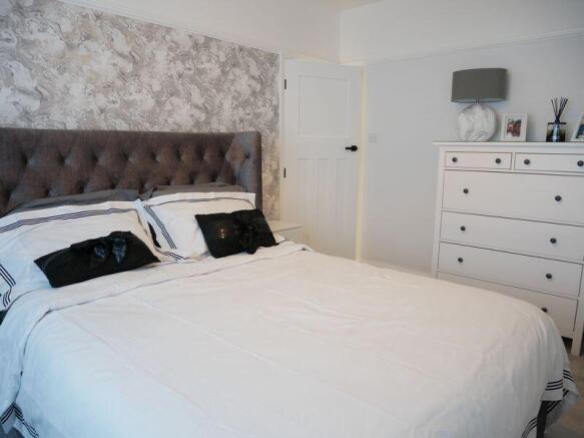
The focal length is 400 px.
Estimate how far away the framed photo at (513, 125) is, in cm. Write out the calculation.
Edges: (513, 113), (513, 141)
Actual size ≈ 19.7 cm
Size in pixels = 141 − 113 = 28 px
Distance = focal length × actual size / size in pixels = 400 × 19.7 / 28 = 281.4 cm
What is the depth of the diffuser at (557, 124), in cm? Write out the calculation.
Edges: (558, 97), (555, 142)
Actual size ≈ 29.4 cm
Size in pixels = √((558 − 555)² + (142 − 97)²) = 45 px
Distance = focal length × actual size / size in pixels = 400 × 29.4 / 45 = 261.3 cm
